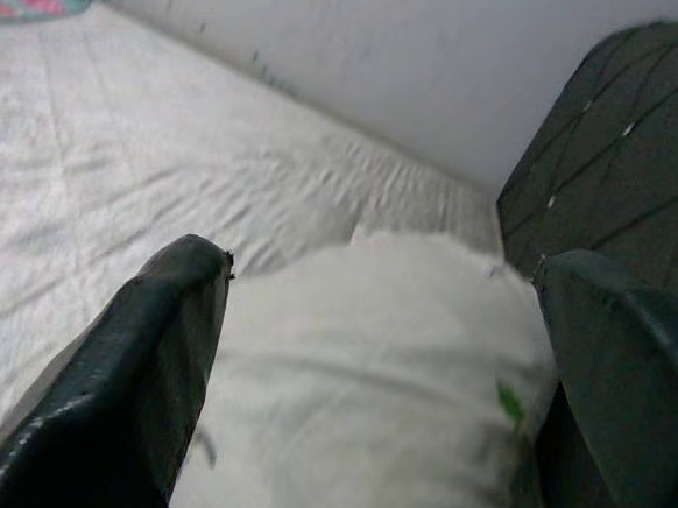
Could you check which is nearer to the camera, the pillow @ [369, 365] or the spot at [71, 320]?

the pillow @ [369, 365]

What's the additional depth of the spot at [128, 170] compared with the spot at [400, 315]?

31.4 centimeters

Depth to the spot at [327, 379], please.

33.0 centimeters

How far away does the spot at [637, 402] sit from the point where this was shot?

7.0 centimeters

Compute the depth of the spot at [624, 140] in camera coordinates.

70.2 centimeters

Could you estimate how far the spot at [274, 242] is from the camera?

72.2 centimeters

